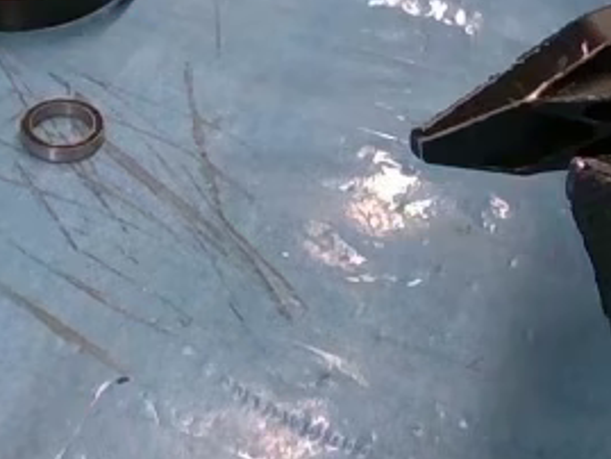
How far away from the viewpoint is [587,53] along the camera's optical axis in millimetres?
123

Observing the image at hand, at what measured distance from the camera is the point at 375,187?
208 mm

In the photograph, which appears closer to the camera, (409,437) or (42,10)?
(409,437)

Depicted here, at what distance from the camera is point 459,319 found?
0.185m

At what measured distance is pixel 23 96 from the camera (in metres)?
0.211

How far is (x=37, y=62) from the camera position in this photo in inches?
8.73

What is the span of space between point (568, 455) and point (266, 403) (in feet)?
0.170

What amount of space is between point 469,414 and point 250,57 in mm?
111

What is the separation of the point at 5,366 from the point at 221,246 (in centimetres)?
5.1

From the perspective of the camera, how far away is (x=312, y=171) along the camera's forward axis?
0.209m

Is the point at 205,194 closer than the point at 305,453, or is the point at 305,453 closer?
the point at 305,453

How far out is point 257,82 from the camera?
0.228 metres

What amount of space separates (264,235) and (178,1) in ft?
0.299

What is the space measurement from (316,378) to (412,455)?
21mm

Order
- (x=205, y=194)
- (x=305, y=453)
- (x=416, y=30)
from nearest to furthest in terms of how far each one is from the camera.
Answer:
(x=305, y=453), (x=205, y=194), (x=416, y=30)

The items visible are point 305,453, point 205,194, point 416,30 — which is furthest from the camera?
point 416,30

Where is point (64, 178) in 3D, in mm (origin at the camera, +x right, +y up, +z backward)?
(-53, 11, -195)

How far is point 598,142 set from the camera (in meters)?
0.131

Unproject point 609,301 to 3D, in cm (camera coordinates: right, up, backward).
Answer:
(3.3, -0.7, -10.3)

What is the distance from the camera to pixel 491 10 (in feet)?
0.884

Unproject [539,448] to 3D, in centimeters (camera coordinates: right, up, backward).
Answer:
(4.0, -3.7, -16.6)

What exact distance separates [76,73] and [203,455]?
10.9 centimetres

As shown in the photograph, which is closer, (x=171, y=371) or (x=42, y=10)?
(x=171, y=371)
